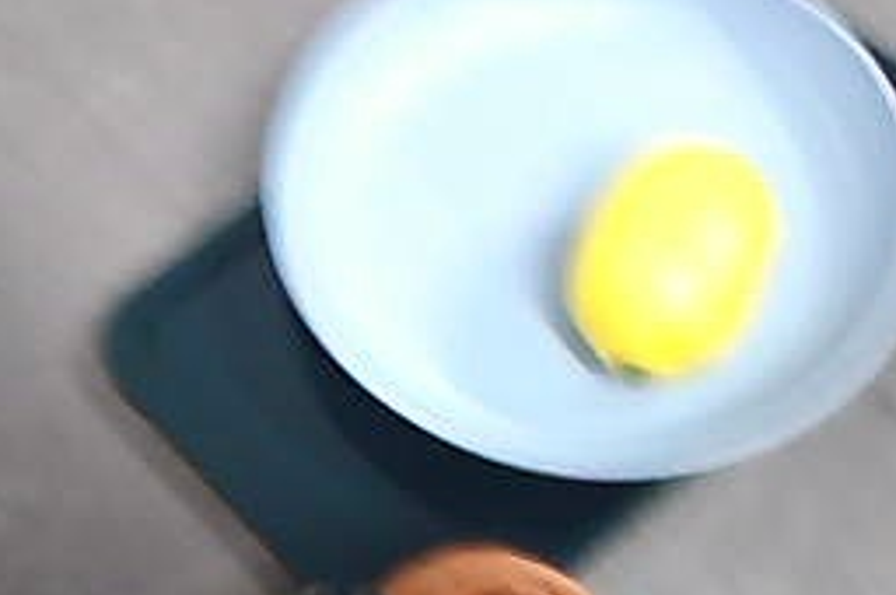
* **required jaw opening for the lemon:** 56 millimeters
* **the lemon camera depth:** 460 millimeters
